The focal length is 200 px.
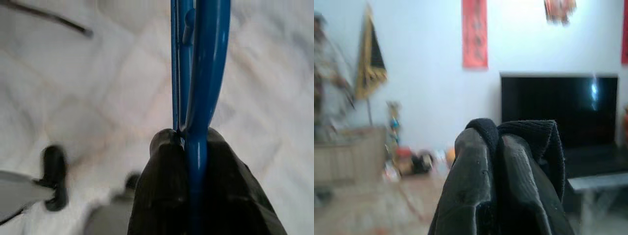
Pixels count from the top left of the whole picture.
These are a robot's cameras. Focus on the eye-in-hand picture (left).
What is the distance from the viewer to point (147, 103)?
2.131ft

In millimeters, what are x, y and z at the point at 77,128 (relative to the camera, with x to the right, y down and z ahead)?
(-257, 48, 635)

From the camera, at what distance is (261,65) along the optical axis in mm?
682

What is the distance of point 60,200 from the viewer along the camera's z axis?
59.4cm

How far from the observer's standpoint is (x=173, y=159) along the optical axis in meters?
0.066

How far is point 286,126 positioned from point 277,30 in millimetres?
348

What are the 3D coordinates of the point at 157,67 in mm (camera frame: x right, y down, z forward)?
(-1, -153, 665)

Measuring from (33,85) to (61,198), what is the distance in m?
0.375

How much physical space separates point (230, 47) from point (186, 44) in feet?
2.170

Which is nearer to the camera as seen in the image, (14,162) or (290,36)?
(14,162)

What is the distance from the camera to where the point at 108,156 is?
2.055 ft

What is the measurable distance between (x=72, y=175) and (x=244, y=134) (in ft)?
1.851

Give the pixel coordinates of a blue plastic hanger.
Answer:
(199, 68)

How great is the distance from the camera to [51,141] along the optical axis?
2.059 ft

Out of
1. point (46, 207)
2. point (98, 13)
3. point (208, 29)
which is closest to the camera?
point (208, 29)

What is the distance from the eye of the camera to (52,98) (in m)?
0.644

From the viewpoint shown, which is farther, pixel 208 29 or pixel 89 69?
pixel 89 69

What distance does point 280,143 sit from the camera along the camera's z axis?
648 mm
